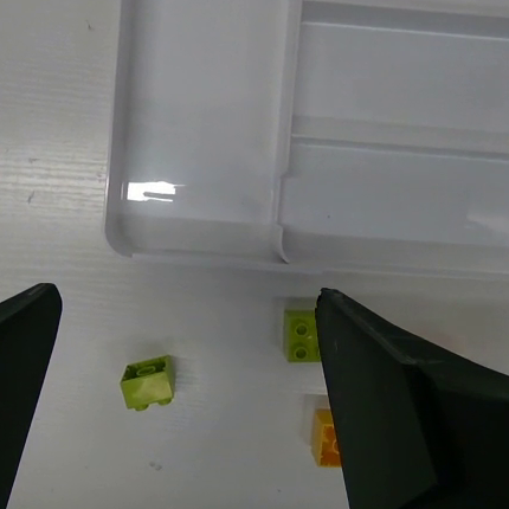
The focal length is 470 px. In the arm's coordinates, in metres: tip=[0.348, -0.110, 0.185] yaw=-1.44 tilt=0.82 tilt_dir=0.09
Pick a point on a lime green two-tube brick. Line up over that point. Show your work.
Lime green two-tube brick: at (147, 382)
Going straight down, the gripper lands at: (183, 252)
Error right in the picture ~ -0.023 m
Error up in the picture ~ -0.083 m
Picture right, in the arm's axes = (cos(yaw), sin(yaw)) = (cos(-1.44), sin(-1.44)) = (0.130, -0.991)
Picture up, in the arm's axes = (-sin(yaw), cos(yaw)) = (0.991, 0.130)
Move = error right * picture right + error up * picture up = -0.023 * (0.130, -0.991) + (-0.083) * (0.991, 0.130) = (-0.085, 0.012) m
New position = tip + move = (0.348, -0.110) + (-0.085, 0.012) = (0.263, -0.098) m
Length of the move = sqrt((-0.085)**2 + 0.012**2) = 0.086 m
Lined up already (within 0.02 m)? 0.086 >= 0.02, so no
